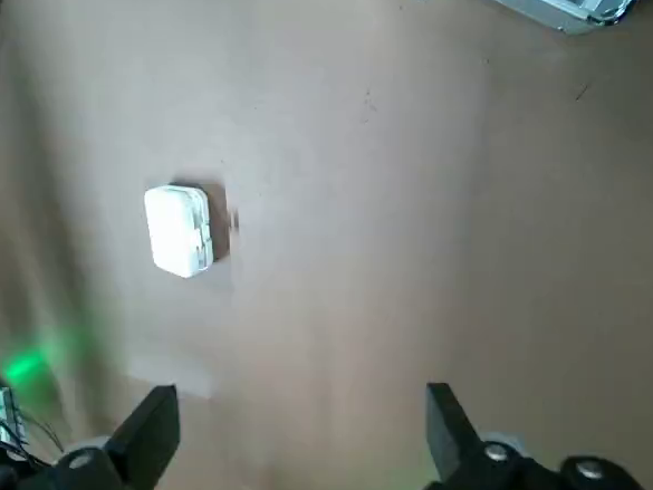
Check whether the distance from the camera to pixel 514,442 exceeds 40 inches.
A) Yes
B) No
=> B
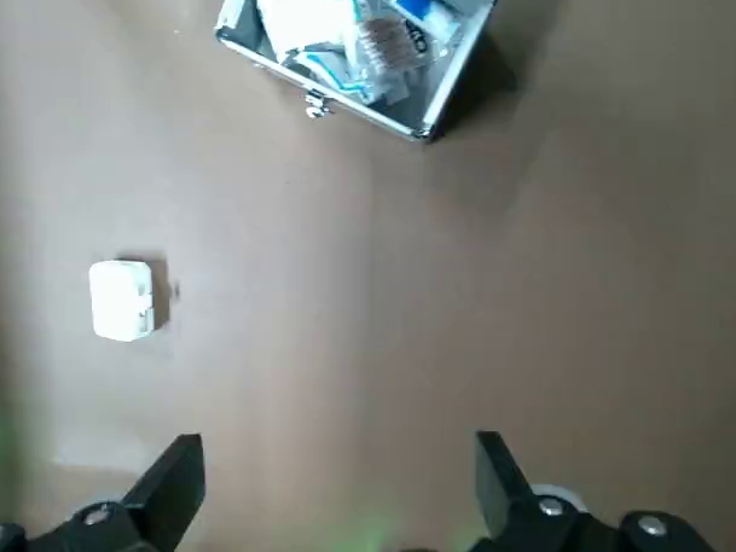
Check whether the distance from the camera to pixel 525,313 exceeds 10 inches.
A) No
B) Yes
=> B
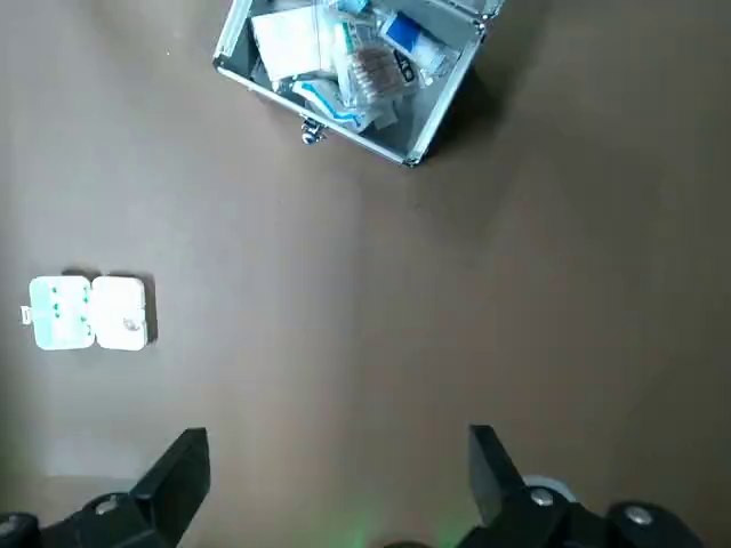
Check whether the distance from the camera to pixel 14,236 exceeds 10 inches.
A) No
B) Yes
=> B
